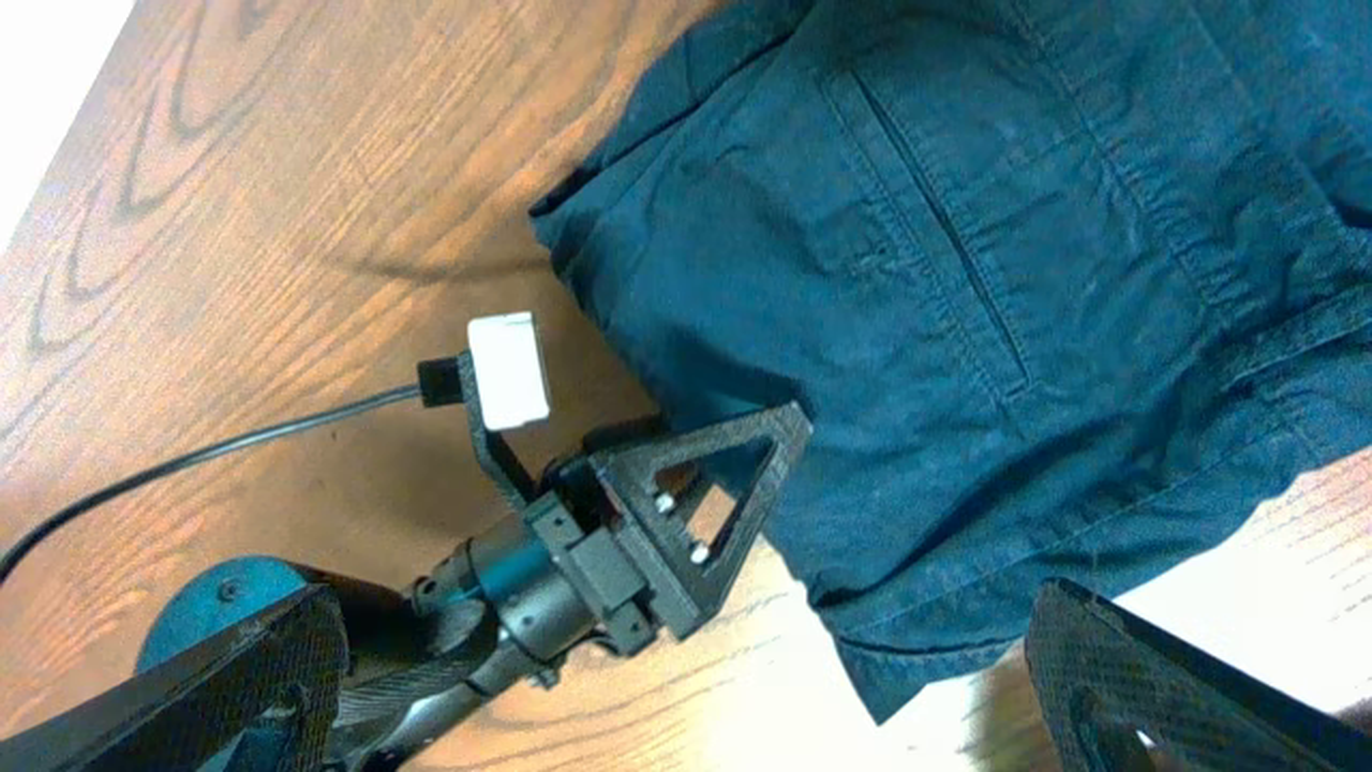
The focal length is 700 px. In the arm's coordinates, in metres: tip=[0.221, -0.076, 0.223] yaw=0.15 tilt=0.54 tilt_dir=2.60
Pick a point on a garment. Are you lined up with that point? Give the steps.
Garment: pixel (974, 221)
Going straight down, the gripper lands at: (900, 419)
Gap right in the image ≈ 0.025 m
Gap up in the image ≈ 0.081 m
Image right, in the arm's axes = (cos(yaw), sin(yaw)) = (cos(0.15), sin(0.15)) = (0.989, 0.149)
Image up, in the arm's axes = (-sin(yaw), cos(yaw)) = (-0.149, 0.989)
Move = gap right × image right + gap up × image up = 0.025 × (0.989, 0.149) + 0.081 × (-0.149, 0.989) = (0.013, 0.084) m
Goal = tip + move = (0.221, -0.076) + (0.013, 0.084) = (0.234, 0.008) m
Length of the move = √(0.013² + 0.084²) = 0.085 m
Lined up (within 0.02 m)? 0.085 ≥ 0.02, so no
